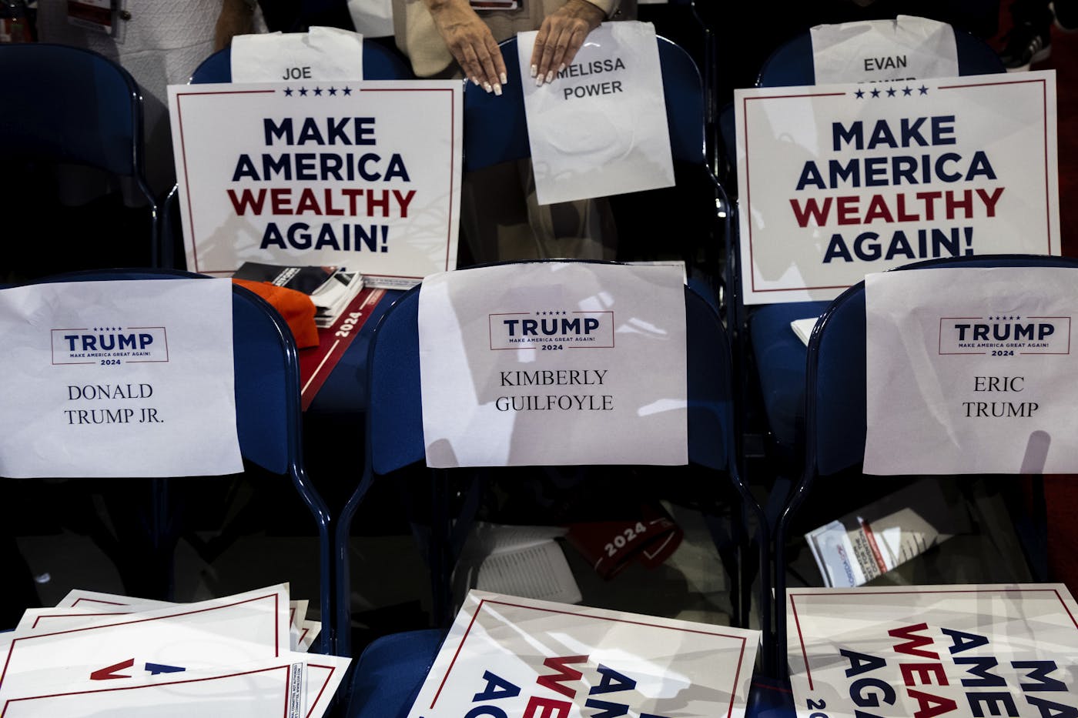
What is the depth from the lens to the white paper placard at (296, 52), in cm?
223.0
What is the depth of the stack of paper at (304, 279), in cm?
206.1
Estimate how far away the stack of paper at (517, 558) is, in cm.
211.1
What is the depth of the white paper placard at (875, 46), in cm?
214.8
